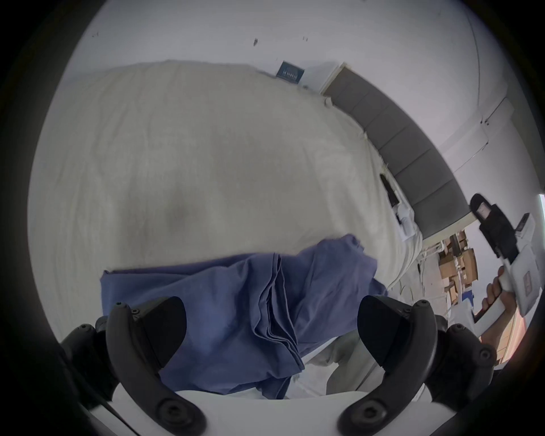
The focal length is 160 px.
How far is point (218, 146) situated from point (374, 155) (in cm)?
69.4

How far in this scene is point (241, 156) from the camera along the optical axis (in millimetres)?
286

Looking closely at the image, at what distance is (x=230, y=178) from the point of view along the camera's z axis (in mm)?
253

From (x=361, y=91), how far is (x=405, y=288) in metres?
1.81

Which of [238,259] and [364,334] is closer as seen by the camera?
[364,334]

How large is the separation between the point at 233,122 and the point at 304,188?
22.2cm

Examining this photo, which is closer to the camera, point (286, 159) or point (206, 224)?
point (206, 224)

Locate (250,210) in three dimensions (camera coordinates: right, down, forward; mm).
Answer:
(-34, -12, 246)

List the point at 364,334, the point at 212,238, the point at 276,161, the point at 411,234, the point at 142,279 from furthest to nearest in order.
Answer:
the point at 411,234
the point at 276,161
the point at 212,238
the point at 142,279
the point at 364,334

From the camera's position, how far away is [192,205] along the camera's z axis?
0.21 metres

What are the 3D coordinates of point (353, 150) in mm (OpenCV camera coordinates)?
(321, -270, 554)

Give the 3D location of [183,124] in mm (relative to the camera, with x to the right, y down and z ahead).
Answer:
(-180, -188, 255)

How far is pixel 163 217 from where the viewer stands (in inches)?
7.08

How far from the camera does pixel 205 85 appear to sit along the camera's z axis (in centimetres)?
36.3

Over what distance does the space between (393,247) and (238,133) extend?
537mm

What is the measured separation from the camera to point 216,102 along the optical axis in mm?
332

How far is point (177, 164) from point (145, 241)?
13.0 centimetres

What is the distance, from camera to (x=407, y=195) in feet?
1.85

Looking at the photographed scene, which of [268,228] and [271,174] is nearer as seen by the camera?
[268,228]

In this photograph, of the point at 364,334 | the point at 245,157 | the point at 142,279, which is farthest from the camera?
the point at 245,157

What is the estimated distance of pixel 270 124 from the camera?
38.0 cm

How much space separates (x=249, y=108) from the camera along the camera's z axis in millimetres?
378

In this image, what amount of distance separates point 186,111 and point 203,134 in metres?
0.10
